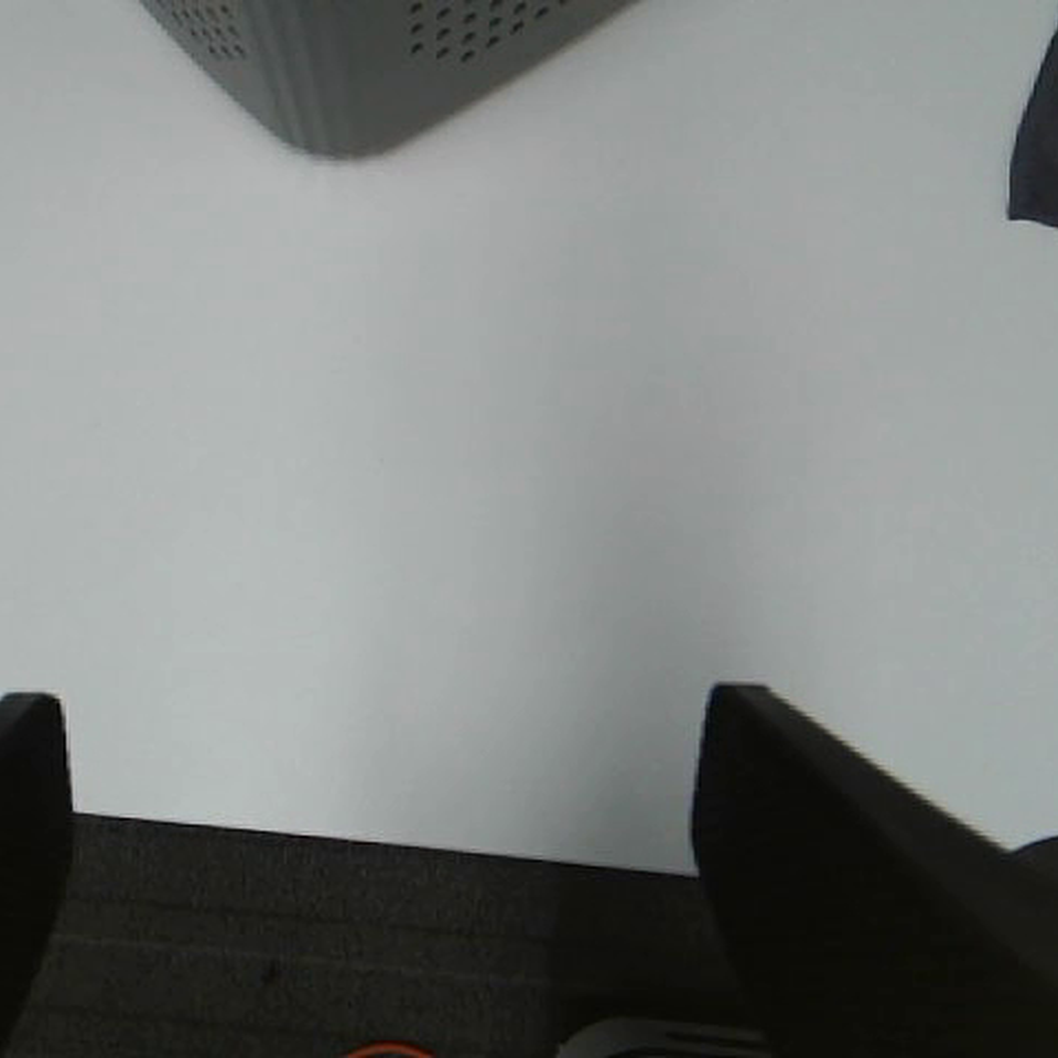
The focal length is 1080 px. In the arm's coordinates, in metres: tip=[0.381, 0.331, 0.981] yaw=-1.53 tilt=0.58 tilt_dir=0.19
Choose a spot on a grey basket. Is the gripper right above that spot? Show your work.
Grey basket: at (336, 76)
Spot straight below the gripper: (435, 729)
Error right in the picture ~ -0.031 m
Error up in the picture ~ 0.210 m
Picture right, in the arm's axes = (cos(yaw), sin(yaw)) = (cos(-1.53), sin(-1.53)) = (0.041, -0.999)
Picture up, in the arm's axes = (-sin(yaw), cos(yaw)) = (0.999, 0.041)
Move = error right * picture right + error up * picture up = -0.031 * (0.041, -0.999) + 0.210 * (0.999, 0.041) = (0.209, 0.040) m
Target = tip + move = (0.381, 0.331) + (0.209, 0.040) = (0.590, 0.371) m
Distance to move = sqrt(0.209**2 + 0.040**2) = 0.213 m
Lined up (within 0.02 m)? 0.213 >= 0.02, so no
